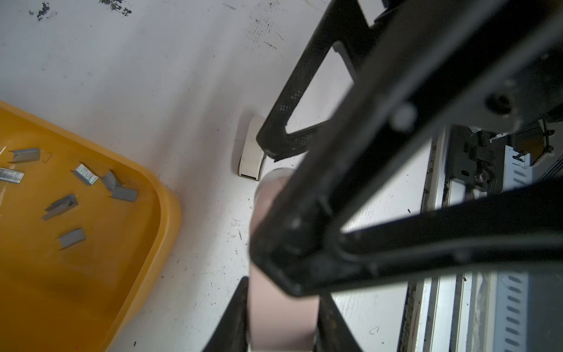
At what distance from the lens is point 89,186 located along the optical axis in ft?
0.742

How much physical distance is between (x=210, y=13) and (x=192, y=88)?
0.388ft

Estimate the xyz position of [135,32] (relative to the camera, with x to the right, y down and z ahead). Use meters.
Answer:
(-0.202, -0.181, 0.275)

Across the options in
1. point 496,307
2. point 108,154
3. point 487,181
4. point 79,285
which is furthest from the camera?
point 487,181

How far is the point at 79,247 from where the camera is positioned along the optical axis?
0.213 metres

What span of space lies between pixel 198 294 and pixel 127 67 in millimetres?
283

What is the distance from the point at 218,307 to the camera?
8.46 inches

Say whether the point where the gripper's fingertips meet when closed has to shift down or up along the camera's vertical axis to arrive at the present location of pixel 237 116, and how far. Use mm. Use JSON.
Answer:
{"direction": "up", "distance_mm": 119}

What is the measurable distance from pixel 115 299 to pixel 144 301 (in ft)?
0.095

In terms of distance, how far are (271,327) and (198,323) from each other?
0.650 feet

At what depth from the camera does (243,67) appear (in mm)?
277

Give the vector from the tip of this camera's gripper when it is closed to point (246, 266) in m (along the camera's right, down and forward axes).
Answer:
(-0.038, 0.050, 0.131)

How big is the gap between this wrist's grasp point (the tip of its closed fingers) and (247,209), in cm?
14.9

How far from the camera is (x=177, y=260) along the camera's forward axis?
22.1 centimetres

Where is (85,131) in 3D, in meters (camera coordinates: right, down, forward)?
(-0.239, -0.046, 0.242)

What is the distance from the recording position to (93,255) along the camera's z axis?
213 millimetres

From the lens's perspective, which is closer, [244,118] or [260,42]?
[244,118]

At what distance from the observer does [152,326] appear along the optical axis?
0.207m

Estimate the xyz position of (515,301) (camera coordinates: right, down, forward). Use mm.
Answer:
(282, 146, 237)

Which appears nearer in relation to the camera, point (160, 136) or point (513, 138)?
point (160, 136)

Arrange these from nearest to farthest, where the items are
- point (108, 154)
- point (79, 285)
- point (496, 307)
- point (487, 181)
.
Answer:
point (108, 154), point (79, 285), point (496, 307), point (487, 181)

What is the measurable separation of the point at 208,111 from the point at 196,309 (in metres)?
0.217

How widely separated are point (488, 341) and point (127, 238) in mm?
422

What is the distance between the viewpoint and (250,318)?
0.210ft

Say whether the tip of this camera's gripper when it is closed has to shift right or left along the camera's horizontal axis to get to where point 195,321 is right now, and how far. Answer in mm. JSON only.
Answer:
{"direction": "left", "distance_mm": 90}

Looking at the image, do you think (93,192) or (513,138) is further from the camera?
(513,138)

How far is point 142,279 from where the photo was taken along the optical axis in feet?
0.520
